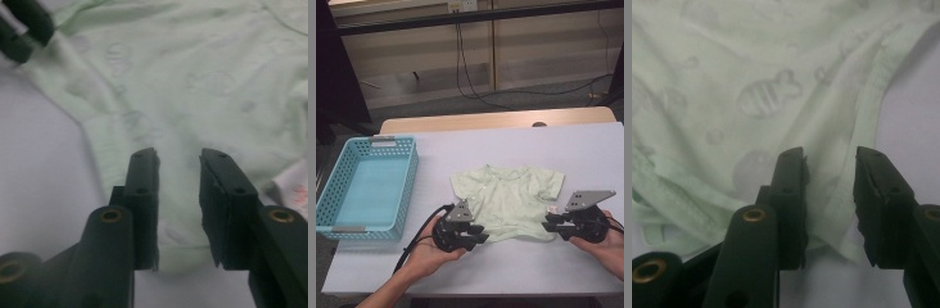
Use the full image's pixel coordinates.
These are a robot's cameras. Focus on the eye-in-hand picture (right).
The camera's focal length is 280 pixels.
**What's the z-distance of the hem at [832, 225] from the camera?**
9.2 centimetres

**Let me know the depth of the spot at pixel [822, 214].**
9.4 centimetres

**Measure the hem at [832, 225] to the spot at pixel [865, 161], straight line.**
2.4 centimetres

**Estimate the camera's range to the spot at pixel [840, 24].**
16.4 centimetres

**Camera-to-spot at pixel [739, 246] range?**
6.1 centimetres

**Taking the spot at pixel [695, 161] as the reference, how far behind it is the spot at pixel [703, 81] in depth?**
3.5 centimetres

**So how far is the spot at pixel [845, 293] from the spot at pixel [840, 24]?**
14.3 centimetres

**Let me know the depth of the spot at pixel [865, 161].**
8.8 centimetres

